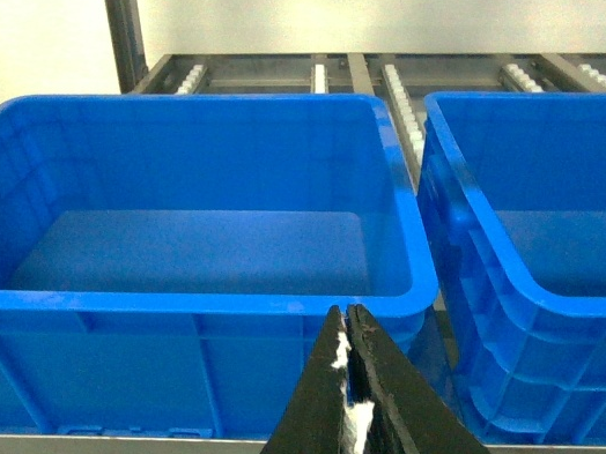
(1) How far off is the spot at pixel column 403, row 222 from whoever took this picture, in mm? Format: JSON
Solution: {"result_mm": 327}
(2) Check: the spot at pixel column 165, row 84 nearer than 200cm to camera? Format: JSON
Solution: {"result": true}
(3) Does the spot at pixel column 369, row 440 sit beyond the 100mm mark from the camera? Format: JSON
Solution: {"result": false}
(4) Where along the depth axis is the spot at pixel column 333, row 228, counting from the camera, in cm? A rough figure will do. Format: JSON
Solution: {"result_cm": 58}
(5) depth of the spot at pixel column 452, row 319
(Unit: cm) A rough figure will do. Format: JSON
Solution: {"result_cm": 42}
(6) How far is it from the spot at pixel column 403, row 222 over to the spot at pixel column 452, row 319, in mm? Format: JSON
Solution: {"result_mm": 143}
